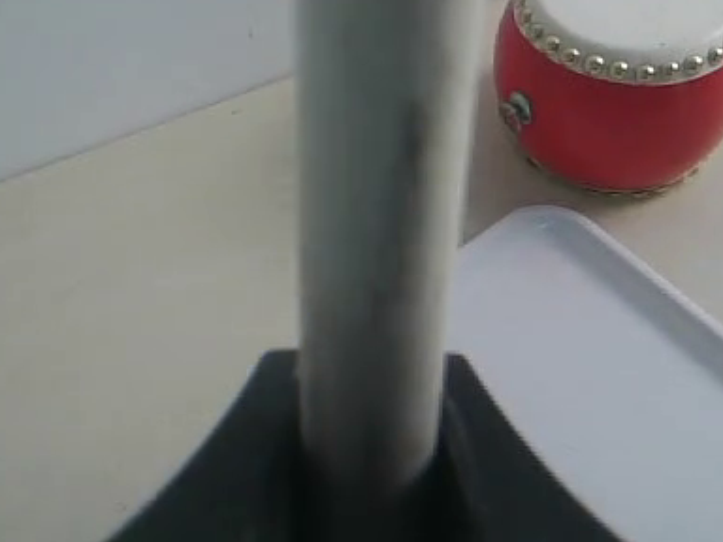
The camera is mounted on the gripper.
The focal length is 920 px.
What is the depth value of the drum seen at x=626, y=55?
a: 47.9 centimetres
b: 77.7 centimetres
Answer: a
what is distance between the drum seen at x=626, y=55 and the point at x=631, y=255
a: 11.4 centimetres
b: 2.4 centimetres
c: 1.1 centimetres
d: 5.2 centimetres
Answer: a
The tray seen at x=669, y=424 further away than the point at x=191, y=25?
a: No
b: Yes
Answer: a
Say the depth of the point at x=631, y=255.
a: 52.4 centimetres
b: 21.9 centimetres
c: 81.0 centimetres
d: 33.9 centimetres
Answer: a
So how far away from us is the point at x=64, y=79 in this picture?
a: 12.7 centimetres
b: 20.9 centimetres
c: 34.6 centimetres
d: 57.1 centimetres
Answer: d
I'd like the distance from the camera to the point at x=499, y=300.
a: 76.6 centimetres
b: 52.0 centimetres
c: 35.4 centimetres
Answer: b
